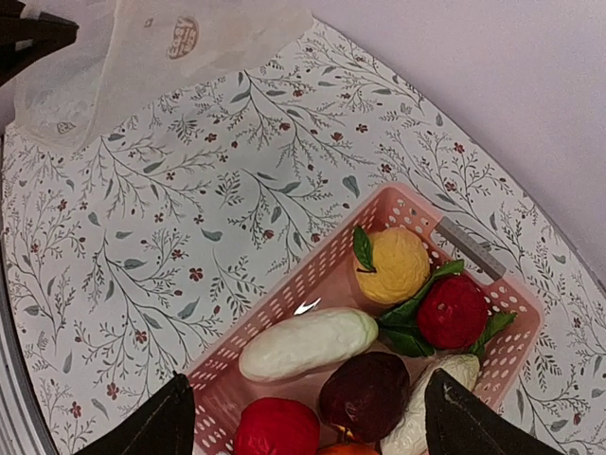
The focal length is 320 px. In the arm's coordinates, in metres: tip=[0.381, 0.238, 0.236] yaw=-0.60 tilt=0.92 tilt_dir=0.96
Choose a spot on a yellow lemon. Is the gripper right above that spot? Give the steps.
Yellow lemon: at (401, 260)
Spot straight below the gripper: (306, 384)
Offset right in the picture ≈ 0.084 m
Offset up in the picture ≈ 0.100 m
Picture right, in the arm's axes = (cos(yaw), sin(yaw)) = (cos(-0.60), sin(-0.60)) = (0.825, -0.565)
Picture up, in the arm's axes = (-sin(yaw), cos(yaw)) = (0.565, 0.825)
Move = offset right × picture right + offset up × picture up = 0.084 × (0.825, -0.565) + 0.100 × (0.565, 0.825) = (0.126, 0.035) m
Target = tip + move = (0.381, 0.238) + (0.126, 0.035) = (0.507, 0.273) m
Length of the move = √(0.126² + 0.035²) = 0.131 m
Lined up (within 0.02 m)? 0.131 ≥ 0.02, so no
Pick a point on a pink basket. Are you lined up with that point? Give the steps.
Pink basket: at (225, 403)
Spot straight below the gripper: (306, 384)
Offset right in the picture ≈ -0.080 m
Offset up in the picture ≈ -0.021 m
Picture right, in the arm's axes = (cos(yaw), sin(yaw)) = (cos(-0.60), sin(-0.60)) = (0.825, -0.565)
Picture up, in the arm's axes = (-sin(yaw), cos(yaw)) = (0.565, 0.825)
Move = offset right × picture right + offset up × picture up = -0.080 × (0.825, -0.565) + (-0.021) × (0.565, 0.825) = (-0.078, 0.028) m
Target = tip + move = (0.381, 0.238) + (-0.078, 0.028) = (0.303, 0.266) m
Length of the move = √((-0.078)² + 0.028²) = 0.083 m
Lined up (within 0.02 m)? 0.083 ≥ 0.02, so no
